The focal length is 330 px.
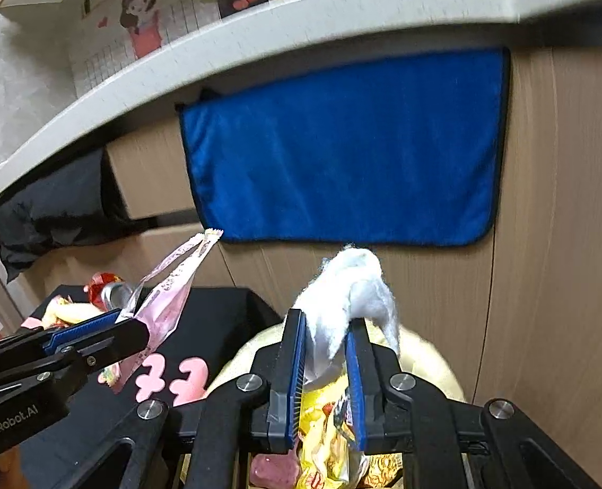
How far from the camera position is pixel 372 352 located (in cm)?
9.2

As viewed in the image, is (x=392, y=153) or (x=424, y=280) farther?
(x=424, y=280)

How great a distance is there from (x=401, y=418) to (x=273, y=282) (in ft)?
1.289

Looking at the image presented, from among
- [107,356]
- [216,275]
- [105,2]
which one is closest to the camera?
[107,356]

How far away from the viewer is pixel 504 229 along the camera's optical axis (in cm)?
32.8

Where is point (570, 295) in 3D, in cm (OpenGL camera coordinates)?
(24.4, -4.9, -21.9)

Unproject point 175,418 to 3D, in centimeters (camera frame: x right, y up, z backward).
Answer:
(-3.3, -4.5, -7.1)

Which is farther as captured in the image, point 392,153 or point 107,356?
point 392,153

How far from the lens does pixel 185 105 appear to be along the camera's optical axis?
362mm

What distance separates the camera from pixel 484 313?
391 mm

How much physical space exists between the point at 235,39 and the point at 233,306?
324 mm

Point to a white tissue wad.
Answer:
[352,294]

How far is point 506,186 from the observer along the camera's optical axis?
30.3cm

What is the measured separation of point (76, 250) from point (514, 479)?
75.0 cm

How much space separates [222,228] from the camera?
1.388 ft

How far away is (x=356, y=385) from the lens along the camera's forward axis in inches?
3.13

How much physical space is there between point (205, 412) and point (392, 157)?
0.308 m

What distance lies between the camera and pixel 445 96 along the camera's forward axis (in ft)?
0.900
